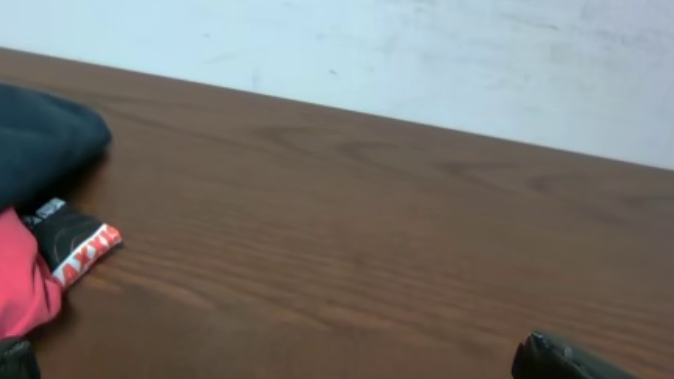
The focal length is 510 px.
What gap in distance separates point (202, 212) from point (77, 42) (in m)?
0.33

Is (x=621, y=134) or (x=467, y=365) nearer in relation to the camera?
(x=467, y=365)

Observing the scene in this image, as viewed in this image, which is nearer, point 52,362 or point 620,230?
point 52,362

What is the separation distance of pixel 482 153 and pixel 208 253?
14.35 inches

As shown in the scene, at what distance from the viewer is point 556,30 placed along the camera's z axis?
570 millimetres

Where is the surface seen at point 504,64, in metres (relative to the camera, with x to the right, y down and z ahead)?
(0.185, -0.140, 0.590)

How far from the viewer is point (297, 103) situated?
0.61m

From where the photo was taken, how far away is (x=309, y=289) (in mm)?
349

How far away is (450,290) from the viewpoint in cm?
38.1

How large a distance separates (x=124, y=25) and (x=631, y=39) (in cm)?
56.0

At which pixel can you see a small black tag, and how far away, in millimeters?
[75, 239], 304 millimeters

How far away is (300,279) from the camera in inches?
13.97

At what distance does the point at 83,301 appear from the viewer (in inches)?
11.49

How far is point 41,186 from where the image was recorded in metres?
0.31

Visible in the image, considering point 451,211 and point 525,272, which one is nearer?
point 525,272

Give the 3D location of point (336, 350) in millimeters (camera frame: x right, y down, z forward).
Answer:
(-2, 98, 311)

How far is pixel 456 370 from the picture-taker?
12.61 inches

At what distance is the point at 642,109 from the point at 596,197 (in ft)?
0.47
